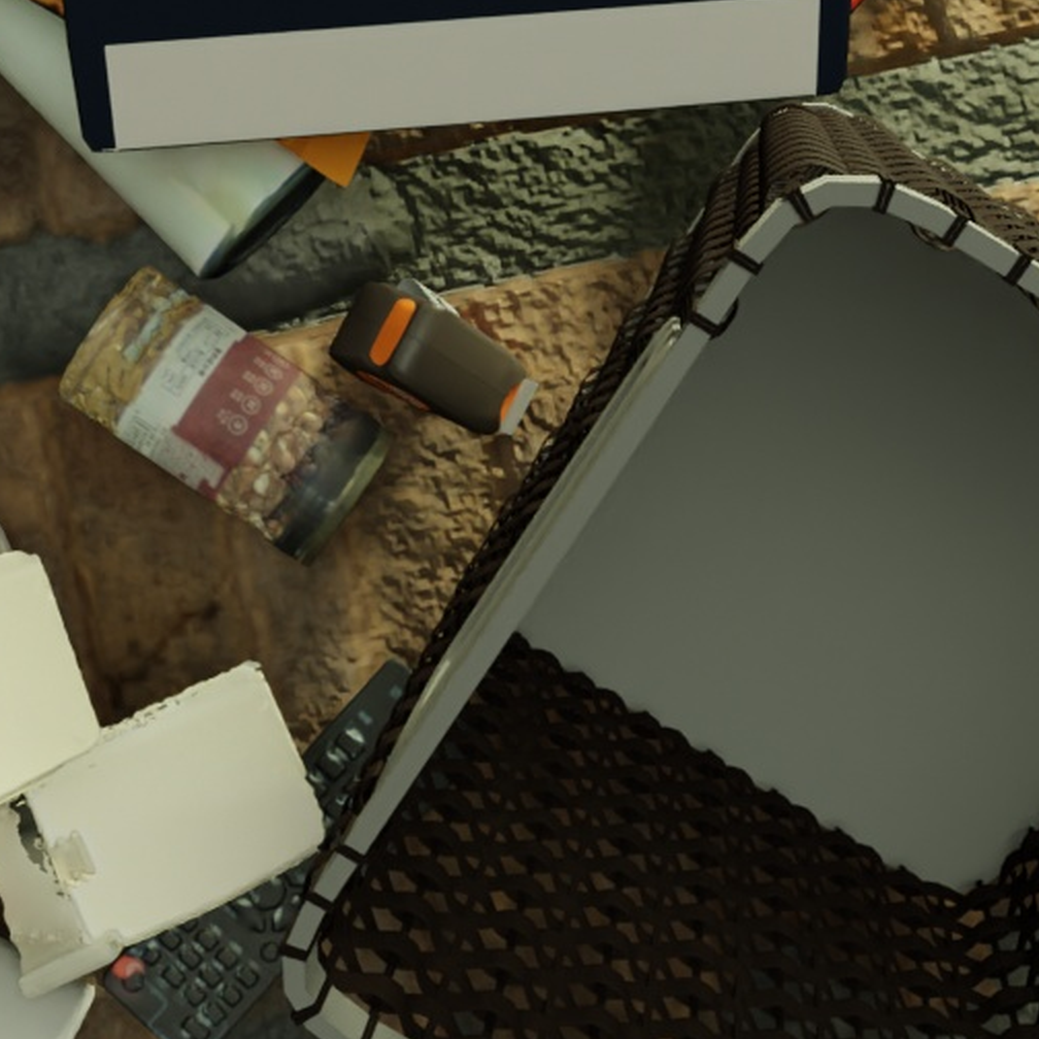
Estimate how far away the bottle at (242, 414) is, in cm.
65.1
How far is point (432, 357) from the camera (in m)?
0.638
